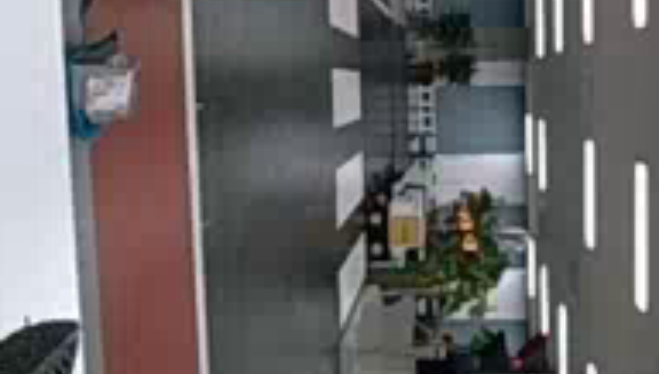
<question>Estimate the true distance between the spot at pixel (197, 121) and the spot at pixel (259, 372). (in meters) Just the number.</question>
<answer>1.6</answer>
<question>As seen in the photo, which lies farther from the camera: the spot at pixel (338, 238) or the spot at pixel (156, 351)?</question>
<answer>spot at pixel (338, 238)</answer>
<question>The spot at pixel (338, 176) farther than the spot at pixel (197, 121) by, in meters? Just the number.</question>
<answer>3.9</answer>
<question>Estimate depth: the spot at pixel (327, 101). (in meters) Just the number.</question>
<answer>6.7</answer>
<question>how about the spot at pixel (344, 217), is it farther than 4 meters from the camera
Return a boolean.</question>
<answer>true</answer>
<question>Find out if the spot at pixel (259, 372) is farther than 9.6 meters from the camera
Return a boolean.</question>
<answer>false</answer>
